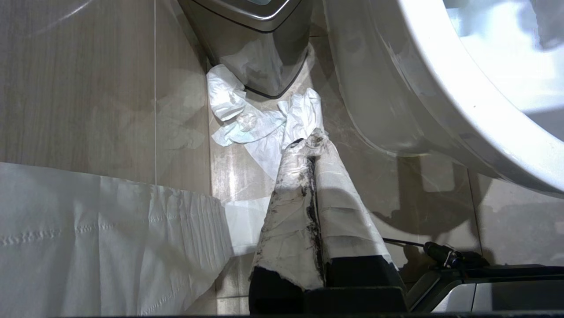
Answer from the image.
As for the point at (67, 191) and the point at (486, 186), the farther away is the point at (486, 186).
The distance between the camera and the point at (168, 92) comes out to 48.6 cm.
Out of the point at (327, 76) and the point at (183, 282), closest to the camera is the point at (183, 282).
